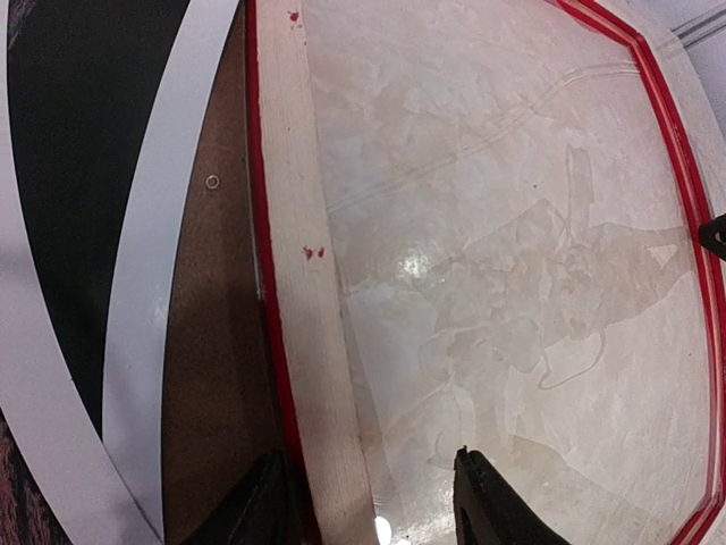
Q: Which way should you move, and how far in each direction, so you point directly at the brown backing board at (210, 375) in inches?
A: left by 1.6 inches and up by 0.8 inches
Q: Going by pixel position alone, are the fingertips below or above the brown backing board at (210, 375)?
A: below
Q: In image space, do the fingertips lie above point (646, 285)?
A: no
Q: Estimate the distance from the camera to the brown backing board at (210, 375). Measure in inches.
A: 3.8 inches
